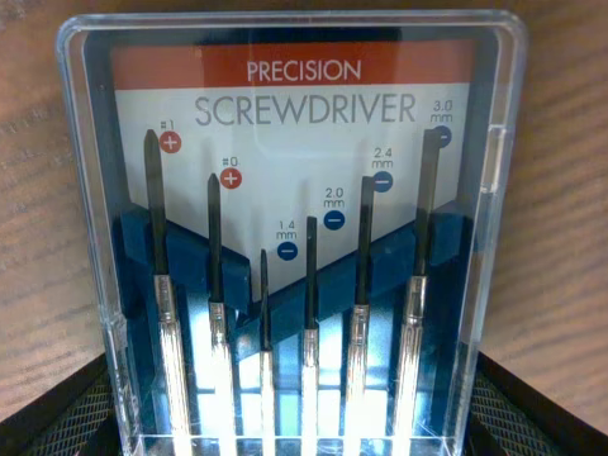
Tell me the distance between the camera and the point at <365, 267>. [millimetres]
81 mm
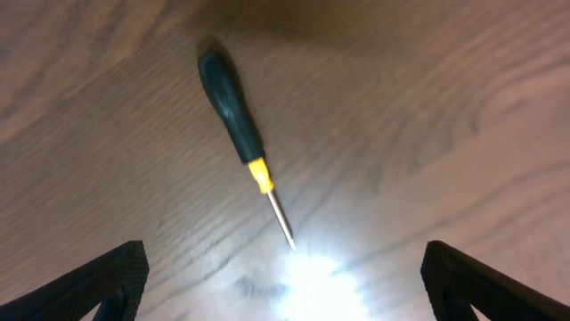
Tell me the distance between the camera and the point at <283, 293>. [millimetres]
229 mm
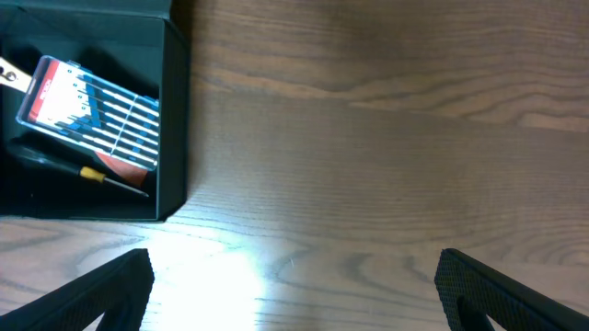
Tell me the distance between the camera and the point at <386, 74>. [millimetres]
359 mm
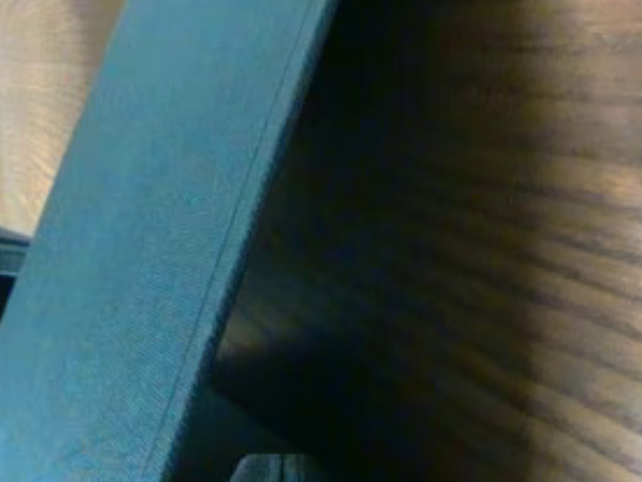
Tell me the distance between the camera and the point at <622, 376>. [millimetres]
114 mm
